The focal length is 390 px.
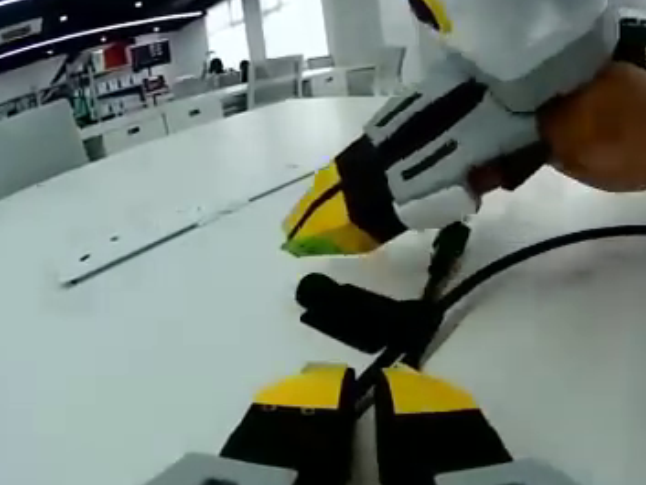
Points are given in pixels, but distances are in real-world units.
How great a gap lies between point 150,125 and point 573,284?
228.3 centimetres

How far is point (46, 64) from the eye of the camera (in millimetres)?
5009

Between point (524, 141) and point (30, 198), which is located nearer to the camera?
point (524, 141)

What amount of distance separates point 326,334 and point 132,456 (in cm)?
9.9

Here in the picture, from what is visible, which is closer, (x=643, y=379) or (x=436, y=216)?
(x=643, y=379)

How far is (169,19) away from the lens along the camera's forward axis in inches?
211.43

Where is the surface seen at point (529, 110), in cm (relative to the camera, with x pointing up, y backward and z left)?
(4.6, -11.9, -7.5)

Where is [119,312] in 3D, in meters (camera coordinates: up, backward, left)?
(-0.045, -0.205, 0.120)

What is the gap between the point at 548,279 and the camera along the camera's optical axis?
16.6 cm

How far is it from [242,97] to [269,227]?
8.025 feet

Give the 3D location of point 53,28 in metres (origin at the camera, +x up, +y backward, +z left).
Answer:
(3.214, -4.468, 4.557)

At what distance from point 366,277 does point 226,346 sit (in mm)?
81

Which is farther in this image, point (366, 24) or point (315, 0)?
point (315, 0)

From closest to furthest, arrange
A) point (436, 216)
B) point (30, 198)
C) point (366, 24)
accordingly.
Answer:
point (436, 216)
point (30, 198)
point (366, 24)

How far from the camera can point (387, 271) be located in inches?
8.03

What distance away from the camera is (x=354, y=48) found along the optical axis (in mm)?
4020

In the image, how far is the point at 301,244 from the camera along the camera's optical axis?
19.3cm

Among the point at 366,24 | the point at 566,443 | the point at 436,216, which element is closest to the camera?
the point at 566,443

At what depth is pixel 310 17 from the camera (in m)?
5.212

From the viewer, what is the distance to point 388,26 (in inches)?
145.17

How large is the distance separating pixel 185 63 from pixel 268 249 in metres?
6.485

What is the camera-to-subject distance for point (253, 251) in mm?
251

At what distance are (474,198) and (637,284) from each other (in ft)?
0.323
